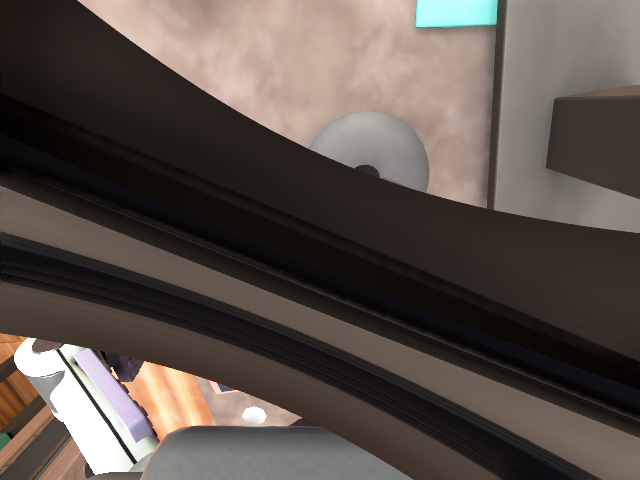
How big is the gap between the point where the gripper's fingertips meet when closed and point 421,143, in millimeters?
169

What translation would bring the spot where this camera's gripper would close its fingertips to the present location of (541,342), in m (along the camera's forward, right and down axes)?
(-0.092, 0.035, 0.013)

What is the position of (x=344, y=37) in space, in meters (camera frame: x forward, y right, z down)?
(0.237, 0.019, -0.153)

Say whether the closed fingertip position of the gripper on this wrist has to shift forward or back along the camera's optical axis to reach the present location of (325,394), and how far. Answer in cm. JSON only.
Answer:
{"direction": "back", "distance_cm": 11.7}

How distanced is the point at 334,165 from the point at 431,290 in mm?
33

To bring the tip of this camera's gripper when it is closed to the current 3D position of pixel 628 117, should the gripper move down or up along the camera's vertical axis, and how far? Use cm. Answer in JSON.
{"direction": "up", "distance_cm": 6.6}

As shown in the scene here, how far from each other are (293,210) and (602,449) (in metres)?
0.034

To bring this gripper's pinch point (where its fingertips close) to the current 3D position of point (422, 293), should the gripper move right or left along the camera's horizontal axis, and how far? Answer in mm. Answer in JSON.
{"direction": "right", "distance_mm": 16}

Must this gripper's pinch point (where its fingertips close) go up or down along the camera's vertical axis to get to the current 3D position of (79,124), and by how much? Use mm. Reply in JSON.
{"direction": "up", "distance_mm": 17}

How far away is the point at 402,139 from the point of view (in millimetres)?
256

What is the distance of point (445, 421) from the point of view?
0.80 inches

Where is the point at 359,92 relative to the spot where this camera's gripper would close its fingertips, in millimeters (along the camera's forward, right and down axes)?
(111, 33, -121)

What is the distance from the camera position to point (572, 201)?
0.247 meters

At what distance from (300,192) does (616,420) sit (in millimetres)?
61

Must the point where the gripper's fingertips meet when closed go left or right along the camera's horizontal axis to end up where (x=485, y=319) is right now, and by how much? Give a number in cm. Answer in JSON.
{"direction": "right", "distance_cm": 2.6}

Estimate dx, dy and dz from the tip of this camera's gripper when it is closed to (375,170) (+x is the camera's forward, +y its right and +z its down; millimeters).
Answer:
(121, 47, -61)

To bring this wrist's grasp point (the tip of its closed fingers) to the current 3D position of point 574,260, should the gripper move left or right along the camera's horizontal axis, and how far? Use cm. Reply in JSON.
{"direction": "right", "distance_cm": 1.7}

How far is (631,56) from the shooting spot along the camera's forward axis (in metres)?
0.206

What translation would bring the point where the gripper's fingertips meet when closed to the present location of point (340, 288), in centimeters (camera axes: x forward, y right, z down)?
(-9.6, 0.4, 0.4)

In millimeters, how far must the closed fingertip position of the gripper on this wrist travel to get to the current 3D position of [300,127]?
160
